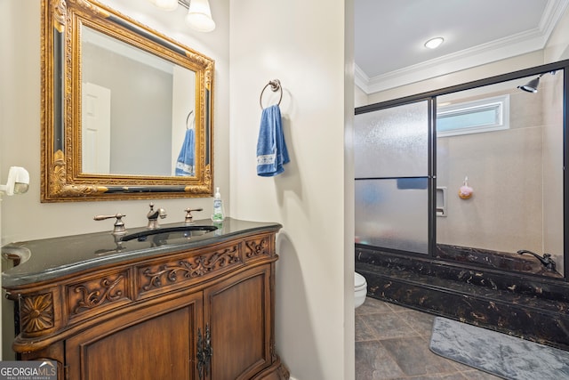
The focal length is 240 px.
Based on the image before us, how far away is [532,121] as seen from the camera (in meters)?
2.60

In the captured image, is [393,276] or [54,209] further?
[393,276]

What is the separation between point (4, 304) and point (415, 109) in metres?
3.45

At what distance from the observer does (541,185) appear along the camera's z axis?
2.54 metres

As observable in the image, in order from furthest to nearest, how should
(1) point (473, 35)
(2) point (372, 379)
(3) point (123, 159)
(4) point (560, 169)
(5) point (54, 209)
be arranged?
(1) point (473, 35) → (4) point (560, 169) → (2) point (372, 379) → (3) point (123, 159) → (5) point (54, 209)

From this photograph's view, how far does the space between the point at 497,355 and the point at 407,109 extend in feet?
7.99

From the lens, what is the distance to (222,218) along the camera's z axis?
1.48 metres

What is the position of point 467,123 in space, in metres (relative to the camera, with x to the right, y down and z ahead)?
(2.28, -0.83, 2.97)

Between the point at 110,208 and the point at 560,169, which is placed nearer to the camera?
the point at 110,208

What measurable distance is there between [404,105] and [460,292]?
2.07 meters

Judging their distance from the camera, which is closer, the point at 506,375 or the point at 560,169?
the point at 506,375

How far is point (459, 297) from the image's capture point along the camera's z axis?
208 centimetres

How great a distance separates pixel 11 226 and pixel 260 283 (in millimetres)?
1046

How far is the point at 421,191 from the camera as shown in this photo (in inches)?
110

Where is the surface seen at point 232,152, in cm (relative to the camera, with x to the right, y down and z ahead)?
(-37, -27, 172)

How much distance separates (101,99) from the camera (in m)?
1.14

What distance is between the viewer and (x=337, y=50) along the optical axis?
1.22m

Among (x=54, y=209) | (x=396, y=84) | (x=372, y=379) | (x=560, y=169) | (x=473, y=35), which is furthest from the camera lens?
(x=396, y=84)

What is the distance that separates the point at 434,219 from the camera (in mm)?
2688

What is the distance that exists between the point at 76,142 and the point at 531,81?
378cm

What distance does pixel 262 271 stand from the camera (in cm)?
127

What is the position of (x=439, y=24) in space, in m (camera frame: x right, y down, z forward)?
(1.50, -1.60, 2.30)

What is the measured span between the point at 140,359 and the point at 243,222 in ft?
2.51
